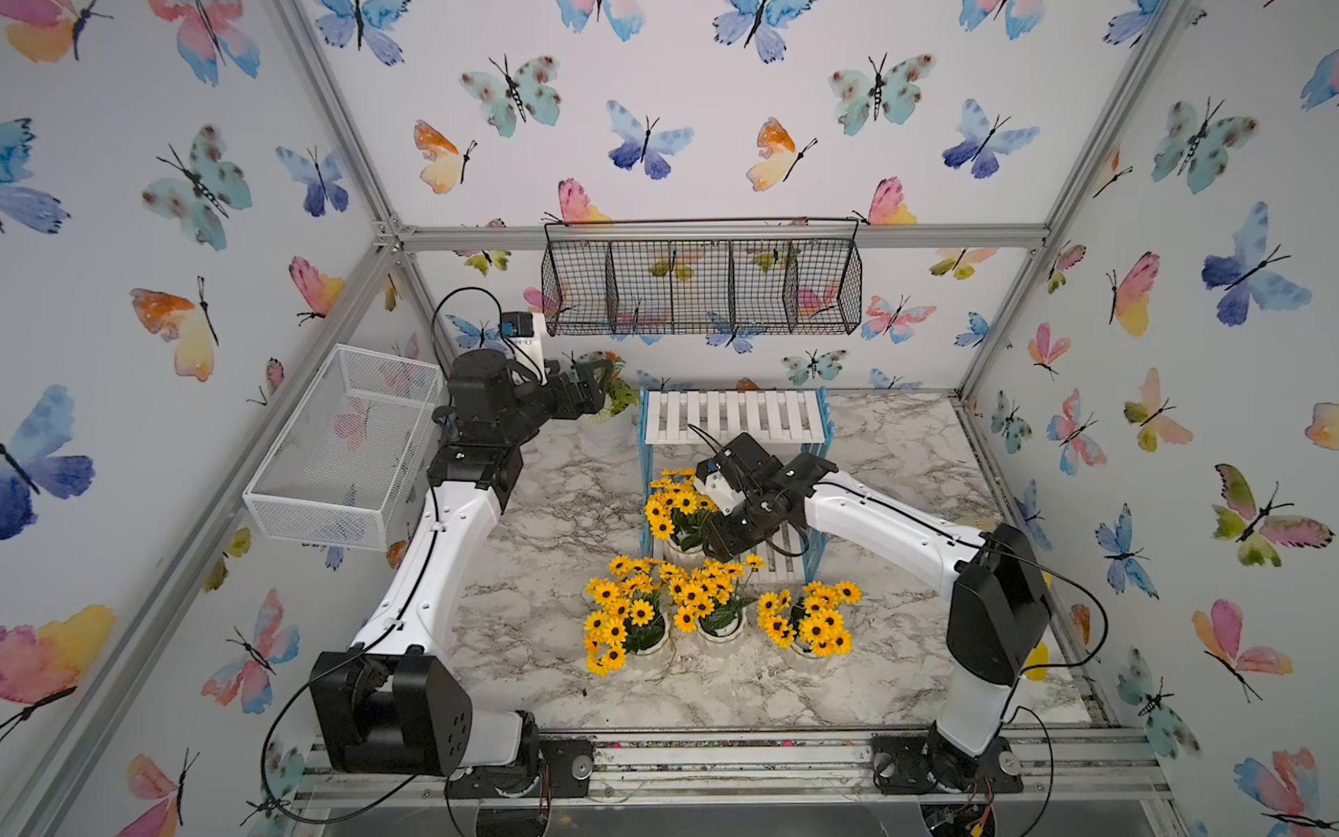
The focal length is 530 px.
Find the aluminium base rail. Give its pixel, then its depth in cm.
(740, 764), 76.6 cm
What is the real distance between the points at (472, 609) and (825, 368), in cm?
89.2
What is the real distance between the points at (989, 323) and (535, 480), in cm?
101.6
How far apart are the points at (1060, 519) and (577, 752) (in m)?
0.956
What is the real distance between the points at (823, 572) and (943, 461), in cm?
38.8
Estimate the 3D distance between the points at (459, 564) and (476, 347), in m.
0.801
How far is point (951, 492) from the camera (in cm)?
106.0
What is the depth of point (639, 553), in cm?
83.3
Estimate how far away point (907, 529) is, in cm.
52.7
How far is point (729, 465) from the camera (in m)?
0.696
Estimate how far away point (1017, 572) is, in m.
0.489
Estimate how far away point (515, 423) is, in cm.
62.6
